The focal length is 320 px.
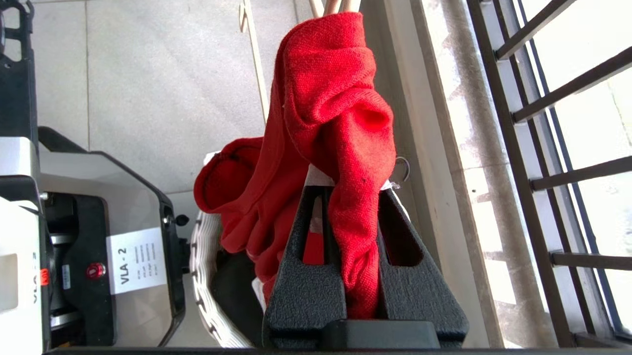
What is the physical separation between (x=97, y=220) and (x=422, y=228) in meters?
0.752

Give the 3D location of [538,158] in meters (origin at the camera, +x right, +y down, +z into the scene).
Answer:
(0.409, -0.037, 0.591)

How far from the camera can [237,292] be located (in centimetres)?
51.9

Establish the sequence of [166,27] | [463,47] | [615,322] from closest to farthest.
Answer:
[615,322] < [463,47] < [166,27]

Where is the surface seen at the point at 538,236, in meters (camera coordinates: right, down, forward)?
(0.389, 0.103, 0.560)

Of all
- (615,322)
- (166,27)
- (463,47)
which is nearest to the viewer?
(615,322)

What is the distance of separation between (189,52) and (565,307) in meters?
1.077

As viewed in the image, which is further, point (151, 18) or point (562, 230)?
point (151, 18)

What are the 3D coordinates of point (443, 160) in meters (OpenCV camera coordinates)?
(0.274, -0.038, 0.698)

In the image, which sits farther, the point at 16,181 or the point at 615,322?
the point at 615,322

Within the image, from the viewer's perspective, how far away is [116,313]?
1.822ft

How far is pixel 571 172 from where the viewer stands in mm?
495

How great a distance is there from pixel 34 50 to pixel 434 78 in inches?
43.85

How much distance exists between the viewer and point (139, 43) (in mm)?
952

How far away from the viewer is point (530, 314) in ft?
1.902

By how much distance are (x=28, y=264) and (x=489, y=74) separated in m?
0.792

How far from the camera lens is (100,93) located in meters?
0.918

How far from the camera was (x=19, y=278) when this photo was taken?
14.46 inches

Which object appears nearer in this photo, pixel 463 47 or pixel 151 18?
pixel 463 47

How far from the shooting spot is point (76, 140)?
890mm

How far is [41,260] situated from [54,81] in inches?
29.33

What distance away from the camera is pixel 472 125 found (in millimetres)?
649

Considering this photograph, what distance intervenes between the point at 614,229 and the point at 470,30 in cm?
46.9
